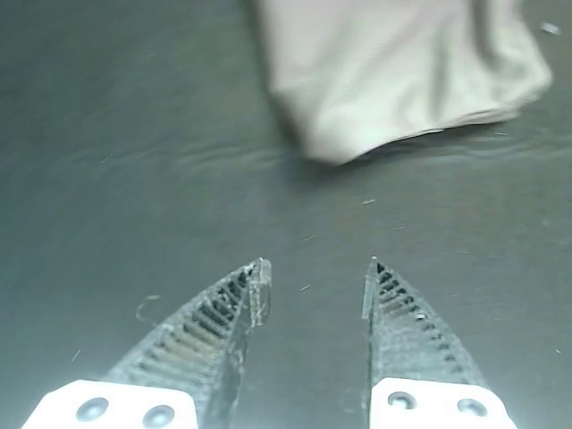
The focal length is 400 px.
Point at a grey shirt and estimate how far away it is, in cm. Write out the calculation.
Position in the image: (393, 72)
Edge pixels: (267, 82), (550, 82)
Size in the image = 550 - 267 = 283 px
Physical size ≈ 21.4 cm
Distance = focal length * physical size / size in the image = 400 * 21.4 / 283 = 30.2 cm
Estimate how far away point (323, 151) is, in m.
0.279
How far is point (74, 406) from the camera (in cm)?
7.4
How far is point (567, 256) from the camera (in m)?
0.315
